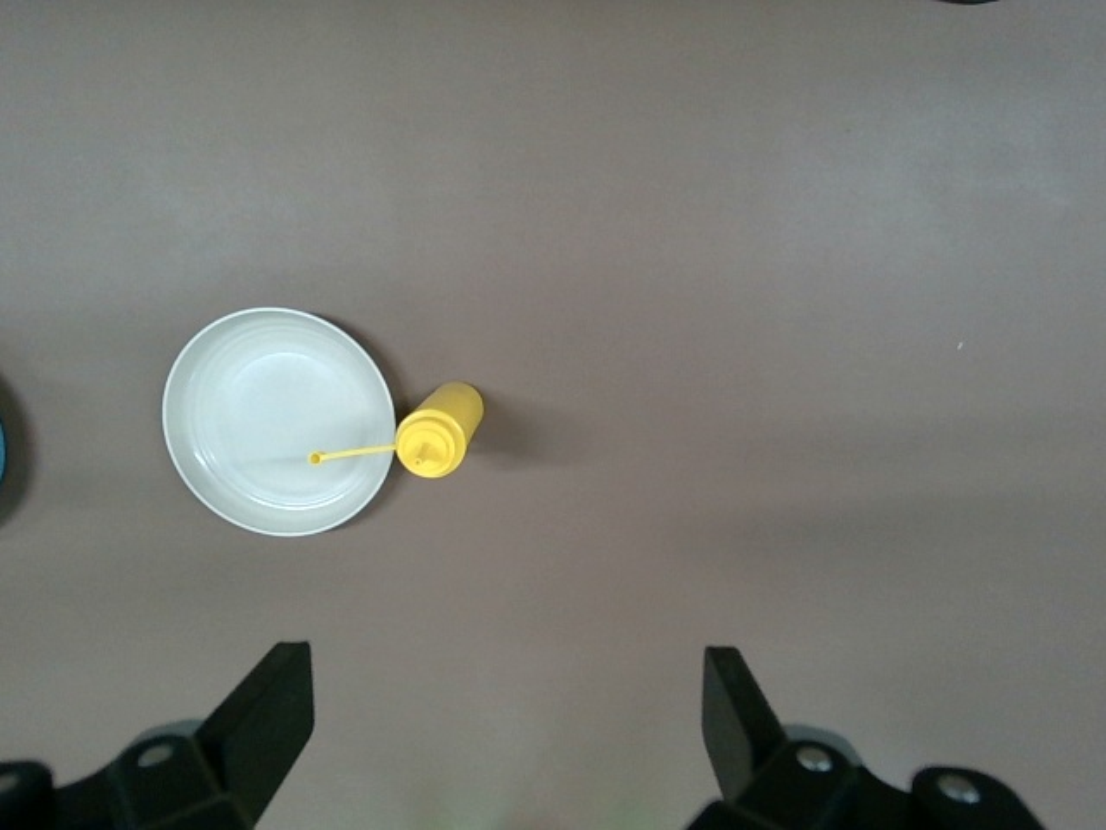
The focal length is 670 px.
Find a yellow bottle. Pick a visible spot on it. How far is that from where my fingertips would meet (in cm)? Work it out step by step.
Where the fingertips would meet: pixel (512, 661), depth ~ 16.4 cm
Yellow bottle: pixel (436, 433), depth ~ 43.9 cm
Forward = object depth - fingertip depth = 43.9 - 16.4 = 27.5 cm
Right of the fingertips ~ -6.8 cm
Down from the fingertips ~ -5.0 cm
Total distance = sqrt(forward**2 + right**2 + down**2) = sqrt(27.5**2 + (-6.8)**2 + (-5.0)**2) = 28.8 cm
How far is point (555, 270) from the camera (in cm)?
56.3
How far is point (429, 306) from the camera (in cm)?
56.9
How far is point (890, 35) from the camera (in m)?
0.53
